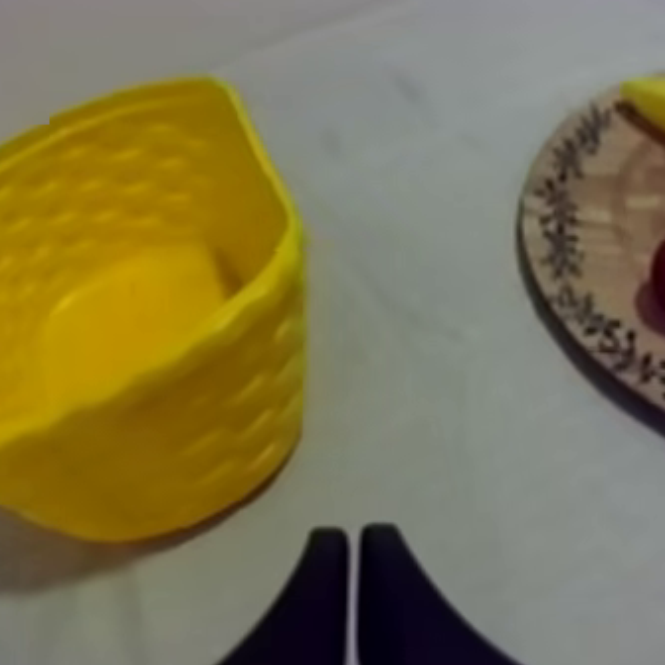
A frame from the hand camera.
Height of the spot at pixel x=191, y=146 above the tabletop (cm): 6.8
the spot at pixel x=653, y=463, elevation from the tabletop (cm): 0.0
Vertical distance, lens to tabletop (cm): 29.3
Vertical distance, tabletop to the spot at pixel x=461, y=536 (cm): 0.0
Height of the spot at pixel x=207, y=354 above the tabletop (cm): 10.7
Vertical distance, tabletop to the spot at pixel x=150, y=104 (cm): 9.9
